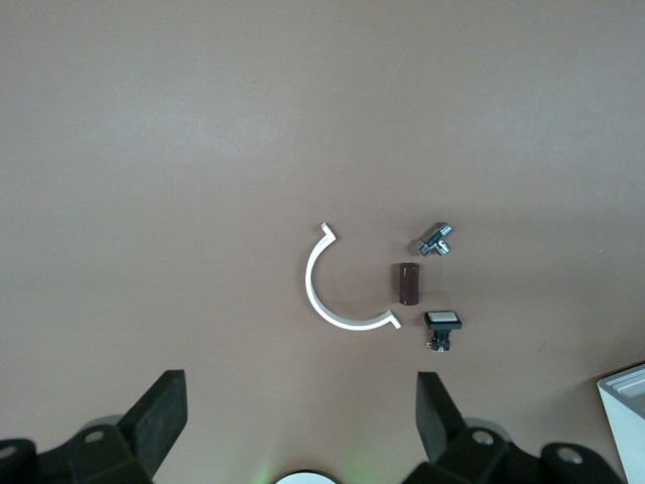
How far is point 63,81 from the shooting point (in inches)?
21.96

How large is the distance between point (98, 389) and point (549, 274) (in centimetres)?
76.8

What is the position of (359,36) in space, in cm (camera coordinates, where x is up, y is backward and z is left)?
(29.4, -54.5, -4.7)

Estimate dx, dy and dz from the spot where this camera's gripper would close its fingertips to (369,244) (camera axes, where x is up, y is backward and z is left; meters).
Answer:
(0.065, -0.441, -0.078)

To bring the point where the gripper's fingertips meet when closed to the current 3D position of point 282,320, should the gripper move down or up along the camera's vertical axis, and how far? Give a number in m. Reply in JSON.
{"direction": "down", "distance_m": 0.057}

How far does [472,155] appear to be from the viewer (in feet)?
1.895

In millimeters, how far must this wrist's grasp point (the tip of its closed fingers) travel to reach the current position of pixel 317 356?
493

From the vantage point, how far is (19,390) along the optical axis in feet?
2.157

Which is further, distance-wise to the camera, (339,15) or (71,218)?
(71,218)

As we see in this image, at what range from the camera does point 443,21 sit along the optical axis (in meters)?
0.540

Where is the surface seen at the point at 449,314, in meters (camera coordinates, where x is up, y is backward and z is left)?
(-0.107, -0.615, -0.196)

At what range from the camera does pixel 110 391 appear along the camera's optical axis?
0.658 m

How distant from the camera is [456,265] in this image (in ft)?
2.006

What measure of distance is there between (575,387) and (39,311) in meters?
0.898

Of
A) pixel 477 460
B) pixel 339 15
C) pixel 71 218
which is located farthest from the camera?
pixel 71 218

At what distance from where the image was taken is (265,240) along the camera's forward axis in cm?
60.4

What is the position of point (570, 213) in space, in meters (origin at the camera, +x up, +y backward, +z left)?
(0.051, -0.595, -0.376)

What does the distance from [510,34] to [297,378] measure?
2.005 feet

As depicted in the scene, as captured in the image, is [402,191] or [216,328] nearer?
[402,191]

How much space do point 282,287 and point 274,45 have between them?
13.99 inches

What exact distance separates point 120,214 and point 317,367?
396 millimetres

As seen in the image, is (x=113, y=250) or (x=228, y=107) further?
(x=113, y=250)

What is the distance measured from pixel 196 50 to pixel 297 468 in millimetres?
696

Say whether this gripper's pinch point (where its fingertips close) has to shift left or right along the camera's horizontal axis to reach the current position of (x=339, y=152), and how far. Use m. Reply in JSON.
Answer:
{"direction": "right", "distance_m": 0.030}

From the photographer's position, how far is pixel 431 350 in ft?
2.100

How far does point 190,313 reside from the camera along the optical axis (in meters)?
0.629

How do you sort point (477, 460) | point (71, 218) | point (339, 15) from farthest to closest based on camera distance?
point (71, 218), point (339, 15), point (477, 460)
